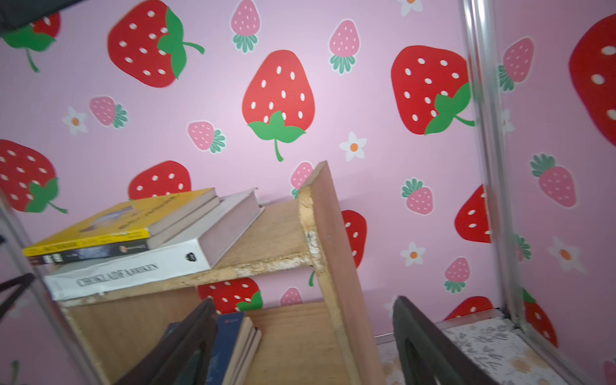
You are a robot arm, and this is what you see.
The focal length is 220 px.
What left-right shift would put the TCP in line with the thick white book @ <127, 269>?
21.2 cm left.
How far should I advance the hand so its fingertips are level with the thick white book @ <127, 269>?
13.2 cm.
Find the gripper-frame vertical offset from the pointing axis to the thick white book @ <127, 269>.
11.2 cm down.
